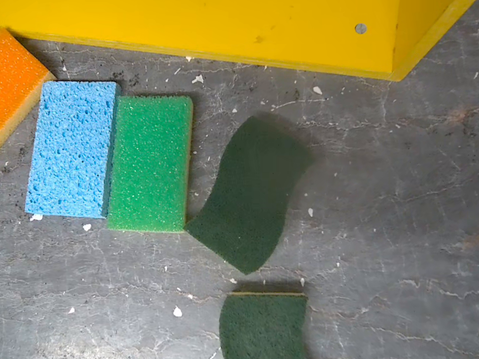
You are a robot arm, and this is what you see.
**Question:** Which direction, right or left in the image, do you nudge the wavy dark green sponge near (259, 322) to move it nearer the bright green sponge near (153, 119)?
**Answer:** left

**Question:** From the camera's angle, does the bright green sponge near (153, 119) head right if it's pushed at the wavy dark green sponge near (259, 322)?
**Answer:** yes

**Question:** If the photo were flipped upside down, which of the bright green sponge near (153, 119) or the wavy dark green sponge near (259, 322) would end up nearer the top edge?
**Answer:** the wavy dark green sponge

